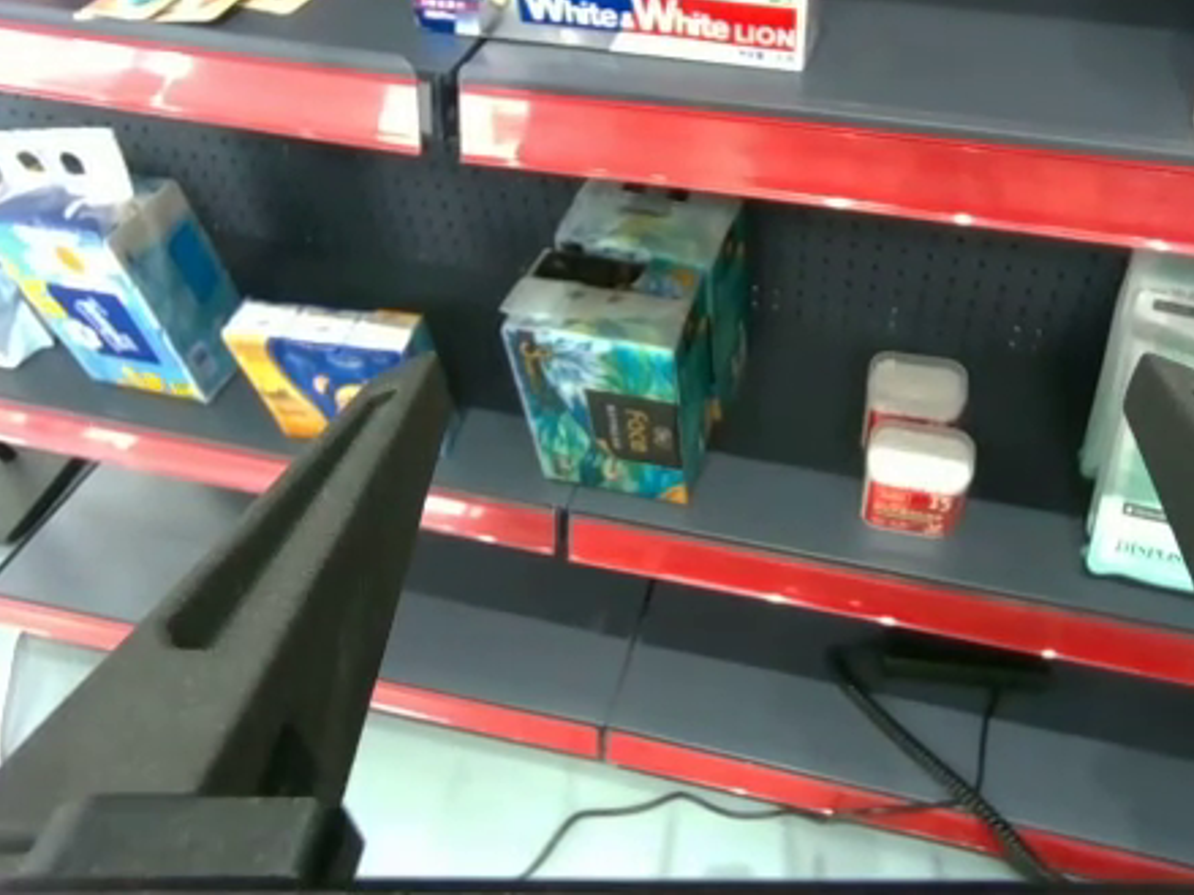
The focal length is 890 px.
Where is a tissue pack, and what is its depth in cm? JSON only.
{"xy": [602, 314], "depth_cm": 62.3}
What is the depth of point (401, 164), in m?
0.834
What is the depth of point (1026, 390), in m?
0.819
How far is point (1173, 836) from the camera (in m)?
0.908
